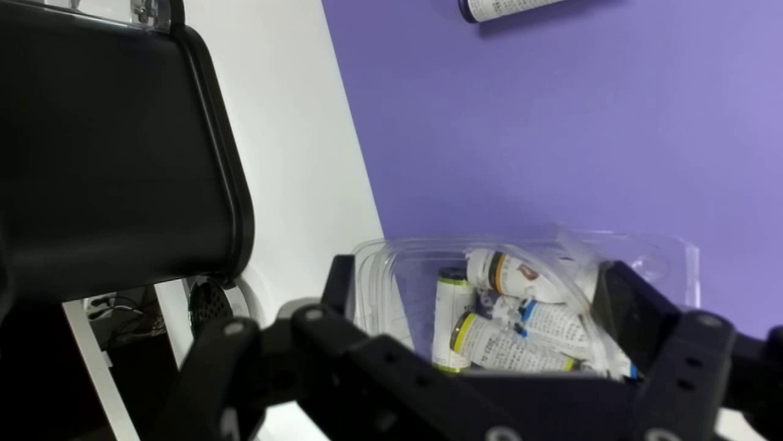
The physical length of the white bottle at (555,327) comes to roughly 1.5 inches.
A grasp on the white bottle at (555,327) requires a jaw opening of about 0.9 inches.
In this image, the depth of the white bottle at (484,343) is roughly 9.5 inches.
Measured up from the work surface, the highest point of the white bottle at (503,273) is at 1.1 inches.
